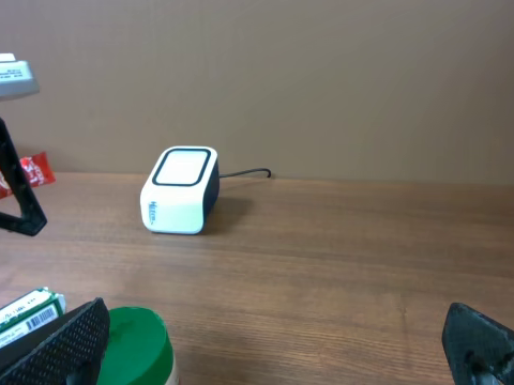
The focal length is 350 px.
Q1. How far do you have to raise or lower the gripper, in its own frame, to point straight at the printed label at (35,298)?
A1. Down by 159 mm.

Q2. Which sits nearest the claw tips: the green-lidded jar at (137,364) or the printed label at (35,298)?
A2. The green-lidded jar.

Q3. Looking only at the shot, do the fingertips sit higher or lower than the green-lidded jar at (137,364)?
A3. Higher.

